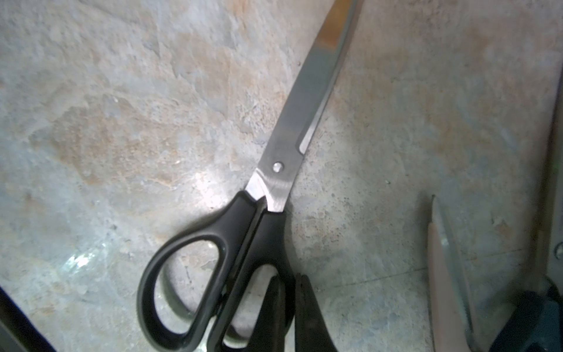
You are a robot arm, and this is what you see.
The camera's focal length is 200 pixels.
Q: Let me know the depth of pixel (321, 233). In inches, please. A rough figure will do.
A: That's 4 inches.
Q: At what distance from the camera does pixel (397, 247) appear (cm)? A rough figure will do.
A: Close to 10 centimeters.
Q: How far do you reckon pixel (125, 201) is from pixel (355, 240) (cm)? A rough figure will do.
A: The distance is about 11 centimeters.
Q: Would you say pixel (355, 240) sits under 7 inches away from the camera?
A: yes
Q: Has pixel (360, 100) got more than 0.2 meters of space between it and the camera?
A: no
